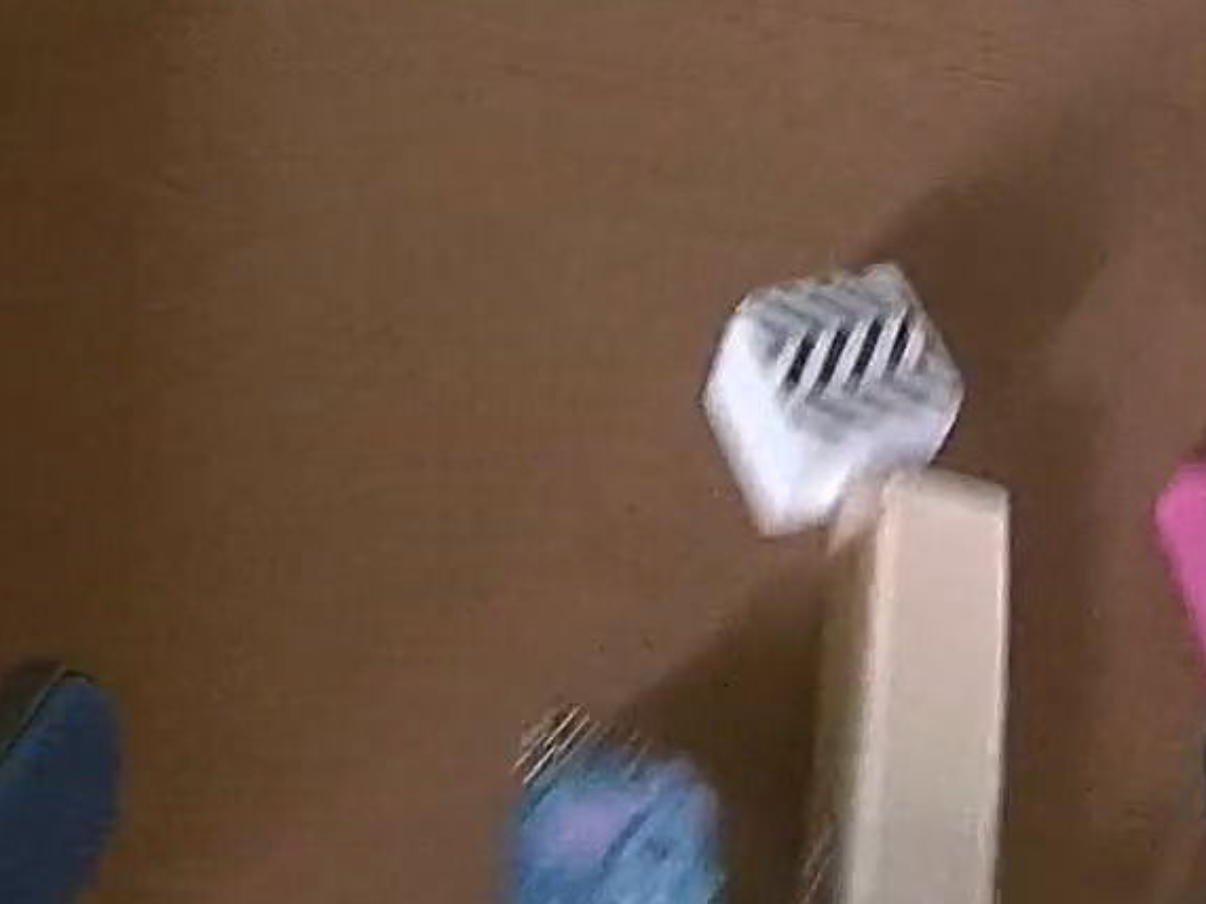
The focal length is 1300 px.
Point to the brown counter, then give the depth in m. If something is missing from the image, reply null. (x=296, y=47), 0.314m
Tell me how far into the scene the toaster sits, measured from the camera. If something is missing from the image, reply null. null
